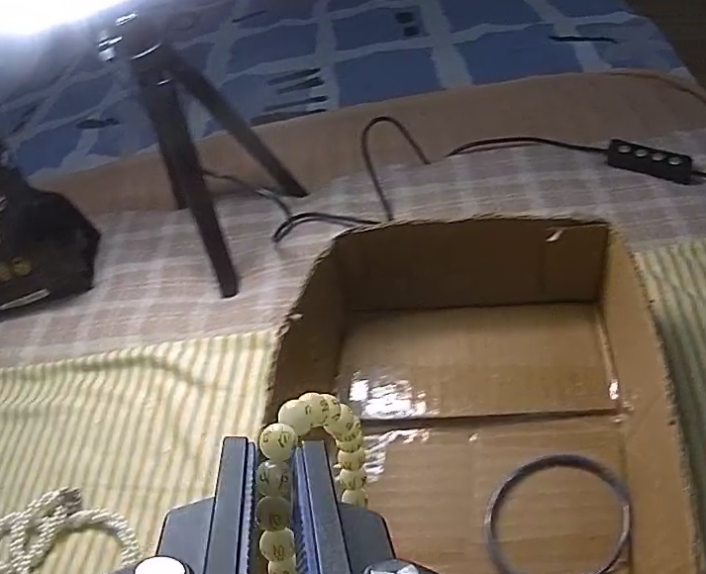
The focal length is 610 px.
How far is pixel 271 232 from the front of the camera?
0.460m

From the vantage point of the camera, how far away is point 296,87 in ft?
2.146

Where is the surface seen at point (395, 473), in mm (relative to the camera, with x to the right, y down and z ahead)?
(23, 93, 296)

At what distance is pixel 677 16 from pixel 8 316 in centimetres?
162.9

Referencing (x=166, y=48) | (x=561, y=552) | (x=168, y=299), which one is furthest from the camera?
(x=168, y=299)

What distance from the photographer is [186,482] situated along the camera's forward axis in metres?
0.317

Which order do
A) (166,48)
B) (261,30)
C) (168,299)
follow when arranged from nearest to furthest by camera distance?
1. (166,48)
2. (168,299)
3. (261,30)

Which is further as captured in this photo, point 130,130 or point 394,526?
point 130,130

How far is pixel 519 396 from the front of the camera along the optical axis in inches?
12.19

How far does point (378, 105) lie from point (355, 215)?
0.522ft

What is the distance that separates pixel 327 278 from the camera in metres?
0.335

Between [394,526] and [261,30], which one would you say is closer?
[394,526]

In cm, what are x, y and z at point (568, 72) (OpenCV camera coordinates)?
(22.5, -21.5, 56.7)

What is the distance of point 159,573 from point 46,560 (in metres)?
0.287

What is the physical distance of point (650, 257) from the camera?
36.1cm

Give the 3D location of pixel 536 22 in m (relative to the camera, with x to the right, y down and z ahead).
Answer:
(0.232, -0.319, 0.673)

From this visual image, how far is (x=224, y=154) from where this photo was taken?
55.3cm

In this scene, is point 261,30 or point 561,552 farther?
point 261,30

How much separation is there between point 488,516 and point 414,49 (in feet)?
1.802

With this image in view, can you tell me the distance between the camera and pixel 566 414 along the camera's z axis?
0.974 feet

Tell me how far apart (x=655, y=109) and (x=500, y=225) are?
0.921ft

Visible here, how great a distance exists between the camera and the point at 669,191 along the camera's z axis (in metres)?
0.404

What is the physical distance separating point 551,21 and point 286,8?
0.400 metres
